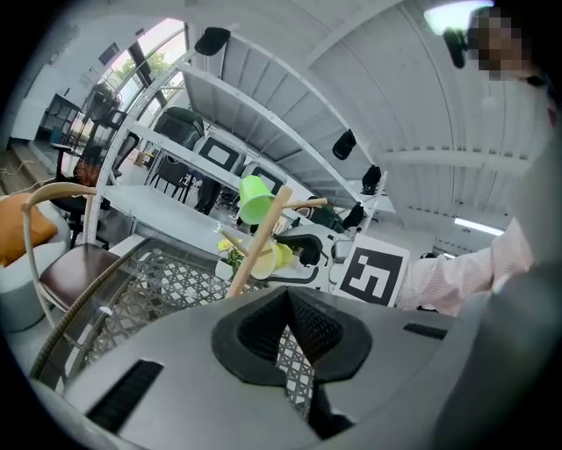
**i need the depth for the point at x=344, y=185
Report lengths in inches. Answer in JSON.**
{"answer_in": 38.7}

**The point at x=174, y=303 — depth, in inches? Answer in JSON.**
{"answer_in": 9.5}

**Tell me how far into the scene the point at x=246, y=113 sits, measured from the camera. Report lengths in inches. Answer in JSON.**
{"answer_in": 27.9}

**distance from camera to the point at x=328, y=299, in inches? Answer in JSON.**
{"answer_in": 3.2}

